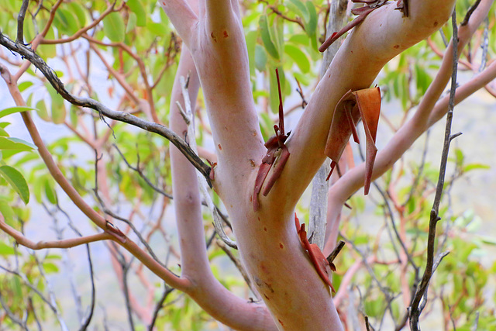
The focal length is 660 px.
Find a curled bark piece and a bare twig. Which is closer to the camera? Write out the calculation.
Curled bark piece: pixel (272, 155), depth ~ 68.0 cm
Bare twig: pixel (201, 178), depth ~ 84.6 cm
Depths: 68.0 < 84.6
Closer to the camera: curled bark piece
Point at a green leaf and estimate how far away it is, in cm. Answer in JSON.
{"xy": [251, 49], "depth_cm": 105.1}
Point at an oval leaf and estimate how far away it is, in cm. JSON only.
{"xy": [267, 38], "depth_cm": 101.9}
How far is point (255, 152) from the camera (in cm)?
72.1
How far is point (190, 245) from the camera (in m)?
0.898
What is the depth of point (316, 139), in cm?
64.1
